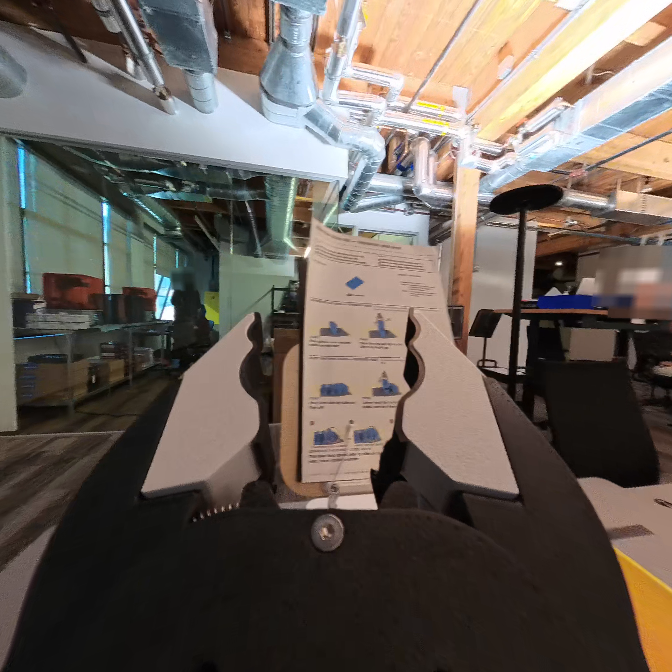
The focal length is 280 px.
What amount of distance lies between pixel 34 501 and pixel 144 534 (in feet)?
7.907

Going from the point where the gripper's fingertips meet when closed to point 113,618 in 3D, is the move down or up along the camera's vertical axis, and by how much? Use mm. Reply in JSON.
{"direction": "down", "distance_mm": 55}

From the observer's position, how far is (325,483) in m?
0.413

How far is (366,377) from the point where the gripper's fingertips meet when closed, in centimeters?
33.6

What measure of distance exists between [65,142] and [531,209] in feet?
11.666

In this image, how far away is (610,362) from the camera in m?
1.032

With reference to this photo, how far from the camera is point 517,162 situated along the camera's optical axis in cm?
268.7

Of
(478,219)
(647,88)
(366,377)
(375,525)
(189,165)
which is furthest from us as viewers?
(478,219)

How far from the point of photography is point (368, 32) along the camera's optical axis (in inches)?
92.56

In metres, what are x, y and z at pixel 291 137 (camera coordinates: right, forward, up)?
(-0.400, 2.548, 1.792)

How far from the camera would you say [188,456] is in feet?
0.220

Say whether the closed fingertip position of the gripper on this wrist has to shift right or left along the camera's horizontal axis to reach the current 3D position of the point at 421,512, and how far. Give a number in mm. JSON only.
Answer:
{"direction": "right", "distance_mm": 17}

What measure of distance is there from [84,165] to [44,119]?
1.429m

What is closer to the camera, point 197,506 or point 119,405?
point 197,506

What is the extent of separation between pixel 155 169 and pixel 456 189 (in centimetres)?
327.6

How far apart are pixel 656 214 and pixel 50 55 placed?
6.844m

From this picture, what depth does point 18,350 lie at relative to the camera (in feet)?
9.071

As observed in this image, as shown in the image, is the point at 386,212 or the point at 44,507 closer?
the point at 44,507

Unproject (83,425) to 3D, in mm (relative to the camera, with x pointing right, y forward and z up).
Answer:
(-2360, 2631, -838)

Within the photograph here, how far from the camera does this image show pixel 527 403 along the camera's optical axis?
233.7cm

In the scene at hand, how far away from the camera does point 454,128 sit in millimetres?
2586

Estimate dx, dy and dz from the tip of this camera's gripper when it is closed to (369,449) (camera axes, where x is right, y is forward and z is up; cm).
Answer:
(5.2, 28.7, -19.2)

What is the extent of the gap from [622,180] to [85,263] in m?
7.923

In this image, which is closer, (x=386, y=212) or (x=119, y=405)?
(x=119, y=405)

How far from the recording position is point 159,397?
3.30 inches

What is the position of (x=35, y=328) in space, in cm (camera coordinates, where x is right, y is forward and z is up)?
(-272.2, 255.4, 6.5)

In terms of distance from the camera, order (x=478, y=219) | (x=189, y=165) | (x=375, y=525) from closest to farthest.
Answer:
1. (x=375, y=525)
2. (x=189, y=165)
3. (x=478, y=219)
